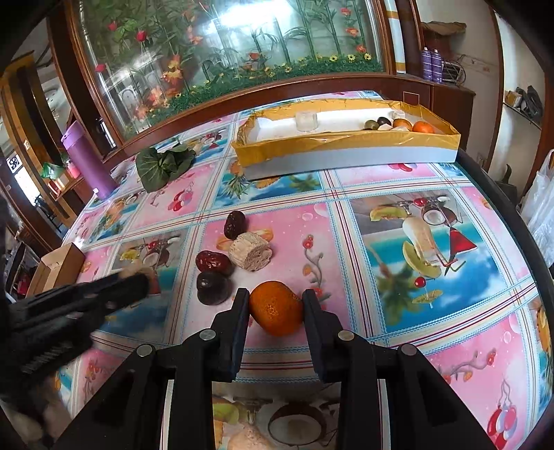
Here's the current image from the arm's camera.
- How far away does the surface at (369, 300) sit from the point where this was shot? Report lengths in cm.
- Close to 12.9 cm.
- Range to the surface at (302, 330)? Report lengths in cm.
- Roughly 12.8 cm from the viewpoint.
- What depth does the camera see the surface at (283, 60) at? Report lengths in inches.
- The depth is 34.5 in.
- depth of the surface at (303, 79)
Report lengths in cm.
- Its depth is about 89.2 cm.
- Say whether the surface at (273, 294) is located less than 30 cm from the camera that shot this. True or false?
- true
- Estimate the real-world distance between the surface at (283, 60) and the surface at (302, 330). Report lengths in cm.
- Approximately 129.2 cm.
